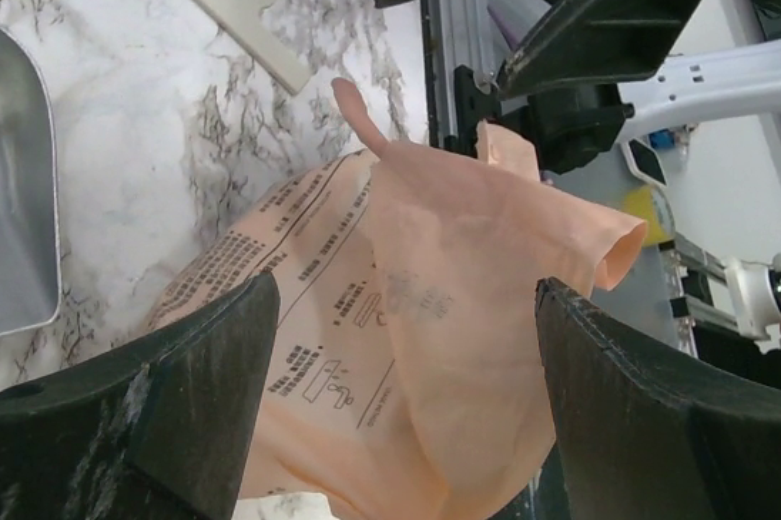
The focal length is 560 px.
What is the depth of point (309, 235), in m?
0.256
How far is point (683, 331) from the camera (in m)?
0.848
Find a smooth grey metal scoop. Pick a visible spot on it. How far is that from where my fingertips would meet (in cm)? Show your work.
Where the fingertips would meet: pixel (404, 292), depth ≈ 14.9 cm
Smooth grey metal scoop: pixel (4, 201), depth ≈ 24.6 cm
Ahead = object depth - fingertip depth = 24.6 - 14.9 = 9.7 cm
Right of the fingertips ≈ -18.3 cm
Down from the fingertips ≈ -2.8 cm
Distance = sqrt(ahead^2 + right^2 + down^2) = sqrt(9.7^2 + (-18.3)^2 + (-2.8)^2) = 20.9 cm
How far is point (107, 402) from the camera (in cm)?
7.3
